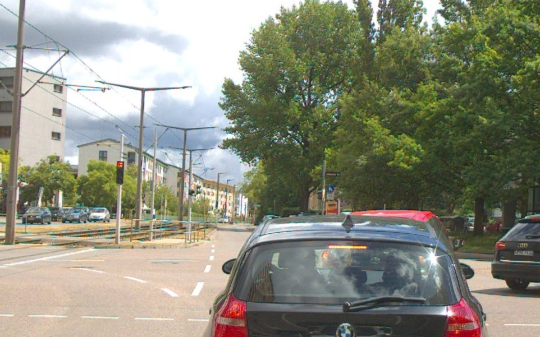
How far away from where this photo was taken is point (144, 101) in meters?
64.0

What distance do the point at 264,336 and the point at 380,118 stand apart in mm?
48680

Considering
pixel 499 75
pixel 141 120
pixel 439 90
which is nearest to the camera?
pixel 499 75

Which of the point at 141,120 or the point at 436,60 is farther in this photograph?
the point at 141,120

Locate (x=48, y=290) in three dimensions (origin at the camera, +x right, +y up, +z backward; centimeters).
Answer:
(-376, -198, -1554)

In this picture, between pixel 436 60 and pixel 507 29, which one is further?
pixel 436 60

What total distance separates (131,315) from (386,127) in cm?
4042

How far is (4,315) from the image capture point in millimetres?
11954

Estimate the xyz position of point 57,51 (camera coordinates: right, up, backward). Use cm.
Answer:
(-787, 414, -3425)

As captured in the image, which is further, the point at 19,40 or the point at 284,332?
the point at 19,40

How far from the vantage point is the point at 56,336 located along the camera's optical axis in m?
10.2

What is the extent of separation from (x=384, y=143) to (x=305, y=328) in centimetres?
4109

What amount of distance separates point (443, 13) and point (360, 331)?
4997 centimetres

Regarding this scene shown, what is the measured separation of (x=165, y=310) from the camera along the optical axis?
1287cm

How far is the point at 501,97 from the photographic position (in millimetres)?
43318

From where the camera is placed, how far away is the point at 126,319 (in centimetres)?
1179

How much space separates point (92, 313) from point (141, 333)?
2.02 meters

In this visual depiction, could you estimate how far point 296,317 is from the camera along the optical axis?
4.57 meters

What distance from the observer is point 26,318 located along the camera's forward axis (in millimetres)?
11629

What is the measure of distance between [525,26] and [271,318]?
3522cm

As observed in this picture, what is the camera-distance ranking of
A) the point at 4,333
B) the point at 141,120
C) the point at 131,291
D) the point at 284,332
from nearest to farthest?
the point at 284,332 → the point at 4,333 → the point at 131,291 → the point at 141,120

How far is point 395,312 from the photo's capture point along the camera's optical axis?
14.5ft

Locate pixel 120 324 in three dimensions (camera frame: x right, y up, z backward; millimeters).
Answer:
(-1833, -1832, -11172)
